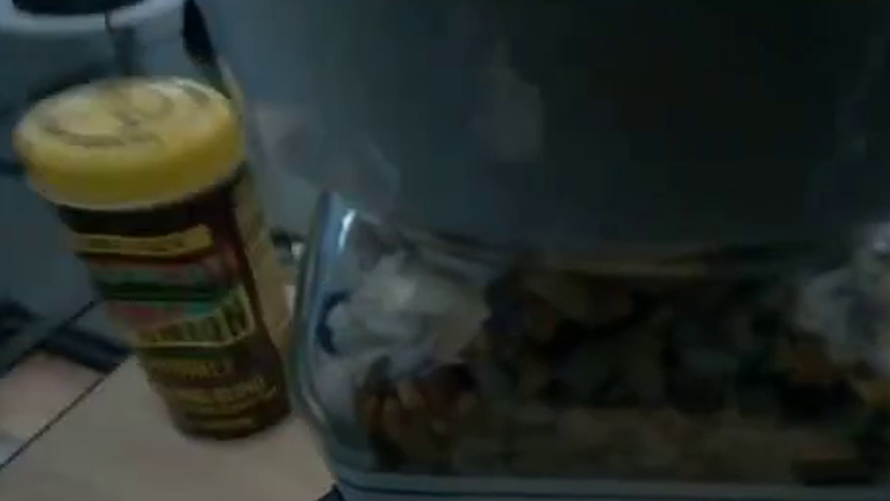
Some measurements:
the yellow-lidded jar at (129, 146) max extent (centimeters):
10.8
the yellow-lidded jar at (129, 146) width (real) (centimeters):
4.4
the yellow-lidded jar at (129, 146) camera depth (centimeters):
13.8
